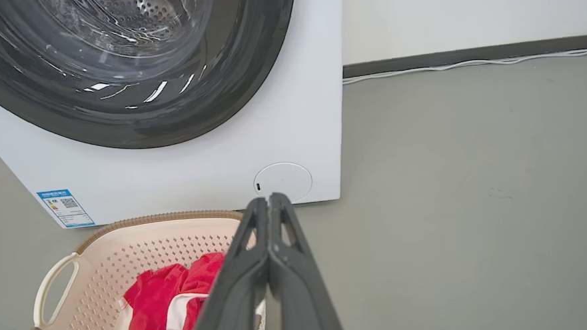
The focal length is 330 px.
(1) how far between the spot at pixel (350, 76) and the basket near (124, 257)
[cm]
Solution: 78.4
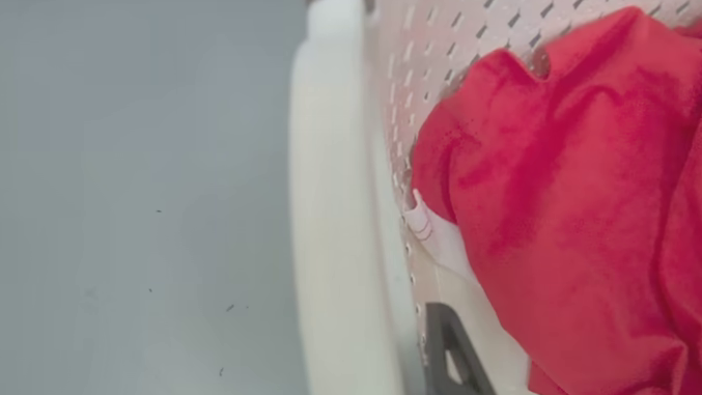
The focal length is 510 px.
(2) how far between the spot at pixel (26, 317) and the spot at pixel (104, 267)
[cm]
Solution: 4.0
